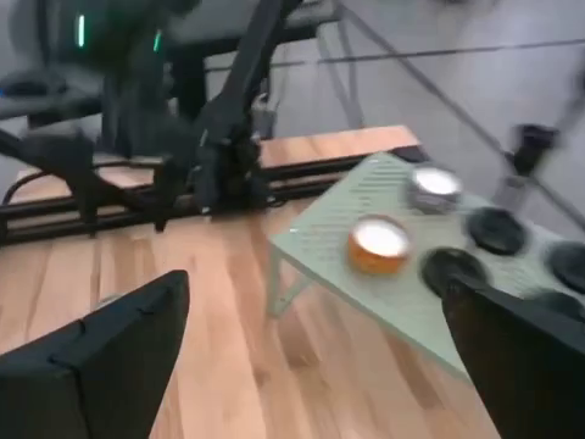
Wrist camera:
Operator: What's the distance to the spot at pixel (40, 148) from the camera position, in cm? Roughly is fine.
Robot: 49 cm.
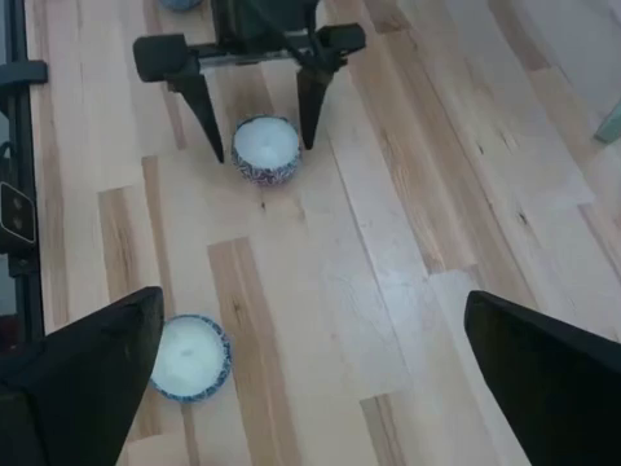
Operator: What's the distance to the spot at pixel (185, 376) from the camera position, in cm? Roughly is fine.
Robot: 29 cm.
